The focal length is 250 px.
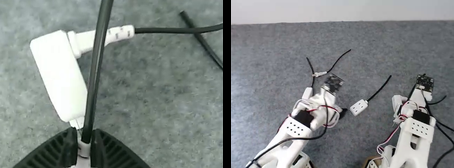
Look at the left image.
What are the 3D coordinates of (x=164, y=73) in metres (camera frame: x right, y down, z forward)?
(0.036, -0.007, 0.169)

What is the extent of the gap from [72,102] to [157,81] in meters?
0.063

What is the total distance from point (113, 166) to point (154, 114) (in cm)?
7.4

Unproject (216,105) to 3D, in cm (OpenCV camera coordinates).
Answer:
(7.1, 1.4, 17.1)

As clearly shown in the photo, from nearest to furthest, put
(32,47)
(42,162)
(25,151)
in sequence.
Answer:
(42,162)
(32,47)
(25,151)

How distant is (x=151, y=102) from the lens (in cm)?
16.8

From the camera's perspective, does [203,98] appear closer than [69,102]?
No

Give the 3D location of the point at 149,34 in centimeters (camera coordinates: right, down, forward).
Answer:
(2.5, -3.3, 17.0)

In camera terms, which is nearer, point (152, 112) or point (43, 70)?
point (43, 70)

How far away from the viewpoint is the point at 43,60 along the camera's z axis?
0.445ft

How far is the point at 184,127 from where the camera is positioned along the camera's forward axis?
169 millimetres

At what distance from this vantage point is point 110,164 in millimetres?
102

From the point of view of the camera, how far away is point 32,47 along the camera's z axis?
13.6 centimetres

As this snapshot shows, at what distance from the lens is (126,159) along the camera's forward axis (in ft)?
0.340

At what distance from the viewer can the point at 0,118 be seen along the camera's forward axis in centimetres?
16.3

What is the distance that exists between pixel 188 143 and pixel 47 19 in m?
0.126

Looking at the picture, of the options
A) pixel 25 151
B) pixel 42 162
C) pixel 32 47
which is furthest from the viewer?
pixel 25 151

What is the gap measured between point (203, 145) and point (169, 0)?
10.0cm

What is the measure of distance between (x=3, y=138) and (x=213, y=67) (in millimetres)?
149

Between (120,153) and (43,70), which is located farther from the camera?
(43,70)

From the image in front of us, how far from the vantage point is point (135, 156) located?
10.6cm

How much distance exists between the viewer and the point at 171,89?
0.169 metres

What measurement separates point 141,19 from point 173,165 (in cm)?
10.0
